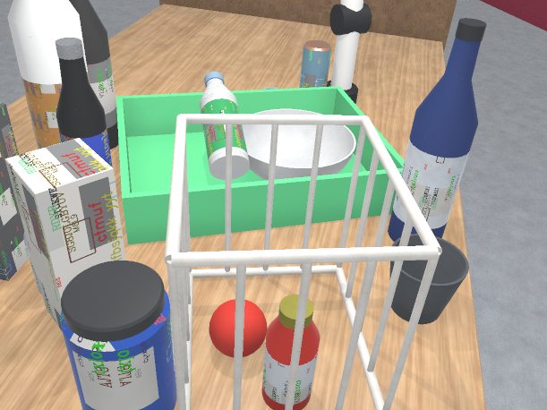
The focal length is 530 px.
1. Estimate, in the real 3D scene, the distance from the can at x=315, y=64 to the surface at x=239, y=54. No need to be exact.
That's roughly 37 cm.
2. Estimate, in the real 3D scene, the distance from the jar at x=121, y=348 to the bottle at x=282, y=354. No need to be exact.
That's roughly 14 cm.
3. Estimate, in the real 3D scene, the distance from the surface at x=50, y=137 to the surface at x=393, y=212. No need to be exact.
That's roughly 50 cm.
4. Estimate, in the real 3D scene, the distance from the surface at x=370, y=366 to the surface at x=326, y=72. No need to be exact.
That's roughly 63 cm.
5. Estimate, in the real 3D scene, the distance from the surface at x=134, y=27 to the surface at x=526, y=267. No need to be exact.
That's roughly 142 cm.
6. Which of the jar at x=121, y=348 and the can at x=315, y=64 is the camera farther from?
The can is farther.
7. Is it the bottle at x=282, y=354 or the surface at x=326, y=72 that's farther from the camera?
That would be the surface at x=326, y=72.
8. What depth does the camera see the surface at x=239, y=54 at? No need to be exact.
Roughly 130 cm.
